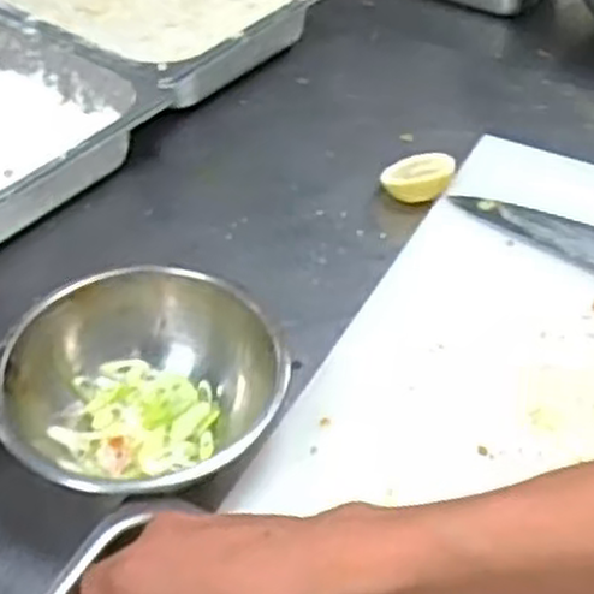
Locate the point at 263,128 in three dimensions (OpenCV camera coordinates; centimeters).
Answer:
(-3.1, -15.8, 89.4)

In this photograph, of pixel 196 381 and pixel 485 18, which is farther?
pixel 485 18

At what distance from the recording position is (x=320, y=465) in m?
0.599

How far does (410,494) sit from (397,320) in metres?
0.134

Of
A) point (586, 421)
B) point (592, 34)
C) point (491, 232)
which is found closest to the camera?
point (586, 421)

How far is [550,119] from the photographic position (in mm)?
871

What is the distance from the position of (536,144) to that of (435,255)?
184 millimetres

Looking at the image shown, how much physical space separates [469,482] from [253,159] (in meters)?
0.383

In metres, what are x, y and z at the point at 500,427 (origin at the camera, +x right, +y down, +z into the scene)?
(0.127, 0.081, 0.611)

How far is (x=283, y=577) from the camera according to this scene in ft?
1.281

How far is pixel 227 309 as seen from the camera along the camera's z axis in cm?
63.2

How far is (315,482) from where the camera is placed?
59.7cm

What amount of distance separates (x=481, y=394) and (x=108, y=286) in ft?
0.828

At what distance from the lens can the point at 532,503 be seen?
14.91 inches

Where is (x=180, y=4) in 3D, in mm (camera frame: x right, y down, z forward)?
(-128, -323, 1049)

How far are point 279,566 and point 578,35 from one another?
825mm

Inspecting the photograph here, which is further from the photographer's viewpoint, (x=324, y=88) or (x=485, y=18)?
(x=485, y=18)

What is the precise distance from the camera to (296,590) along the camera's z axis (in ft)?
1.262

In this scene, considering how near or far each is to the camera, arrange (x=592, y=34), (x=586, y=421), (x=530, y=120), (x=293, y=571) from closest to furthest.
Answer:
1. (x=293, y=571)
2. (x=586, y=421)
3. (x=530, y=120)
4. (x=592, y=34)

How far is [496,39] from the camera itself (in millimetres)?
1012

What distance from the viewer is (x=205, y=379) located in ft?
2.105

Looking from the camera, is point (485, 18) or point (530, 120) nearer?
point (530, 120)

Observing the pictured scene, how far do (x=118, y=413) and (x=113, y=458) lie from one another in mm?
47
